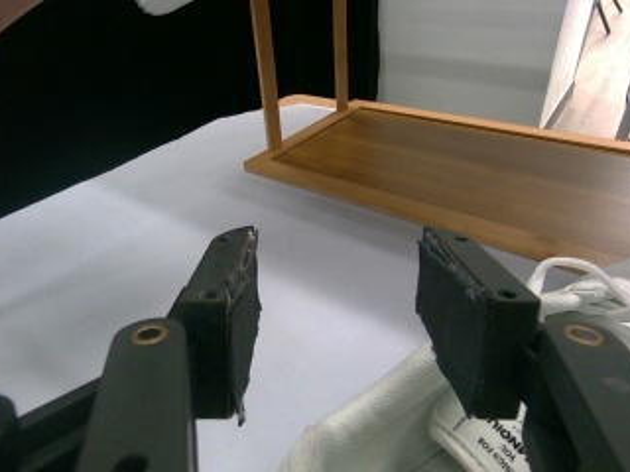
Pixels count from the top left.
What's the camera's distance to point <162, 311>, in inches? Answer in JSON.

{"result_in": 12.0}

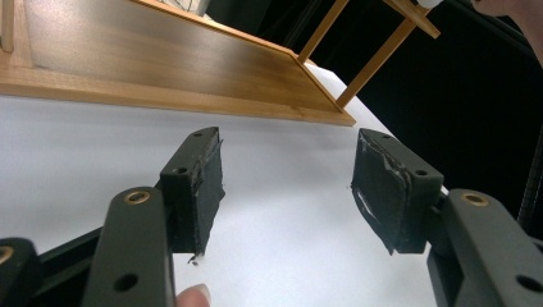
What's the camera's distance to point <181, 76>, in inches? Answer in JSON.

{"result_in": 11.8}

